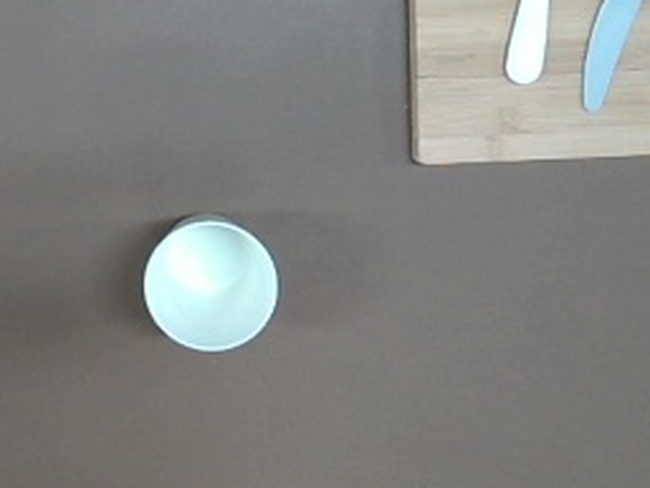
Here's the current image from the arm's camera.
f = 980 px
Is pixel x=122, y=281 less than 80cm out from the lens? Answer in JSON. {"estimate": true}
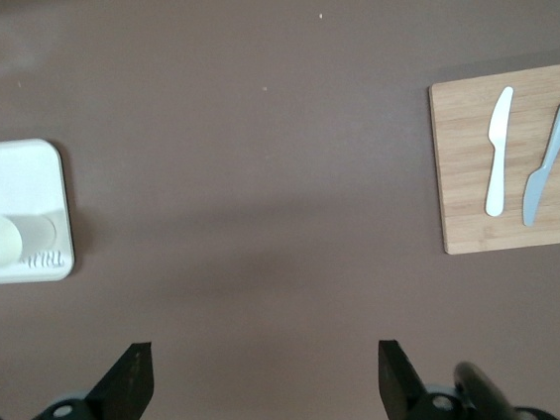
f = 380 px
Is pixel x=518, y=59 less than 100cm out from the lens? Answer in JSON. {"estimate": true}
